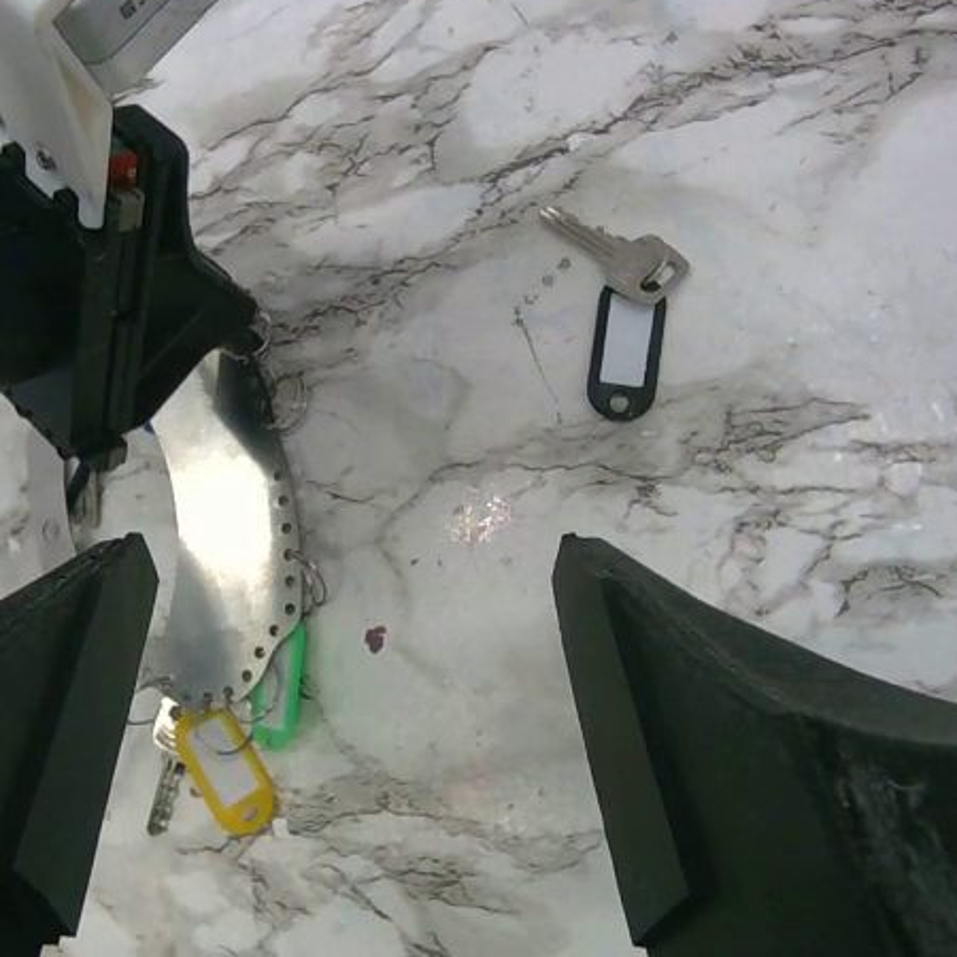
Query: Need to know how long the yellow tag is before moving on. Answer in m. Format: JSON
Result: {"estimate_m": 0.047}
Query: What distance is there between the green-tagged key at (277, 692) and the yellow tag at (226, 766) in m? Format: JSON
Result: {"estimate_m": 0.035}
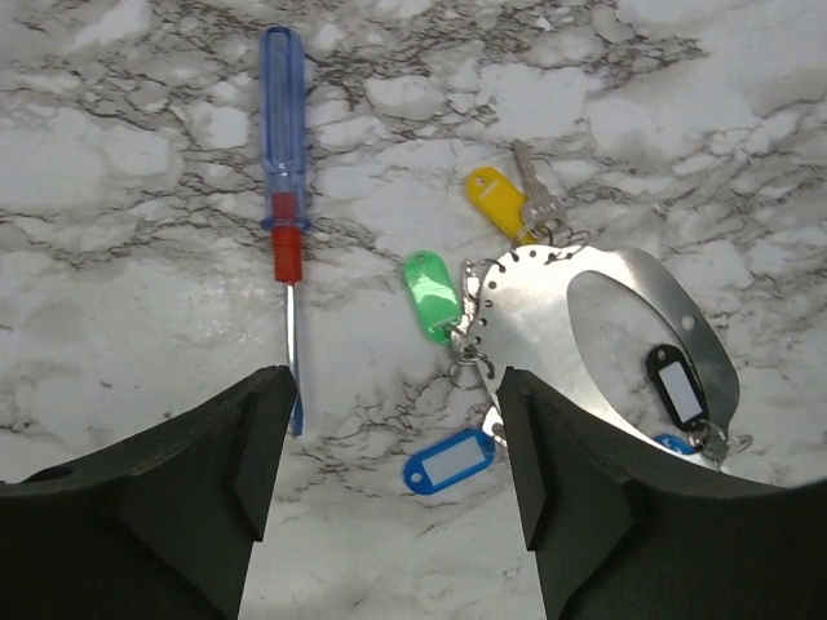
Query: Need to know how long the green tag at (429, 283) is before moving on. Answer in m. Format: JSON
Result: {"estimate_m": 0.048}
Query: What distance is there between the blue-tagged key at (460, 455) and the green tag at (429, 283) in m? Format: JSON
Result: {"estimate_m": 0.089}
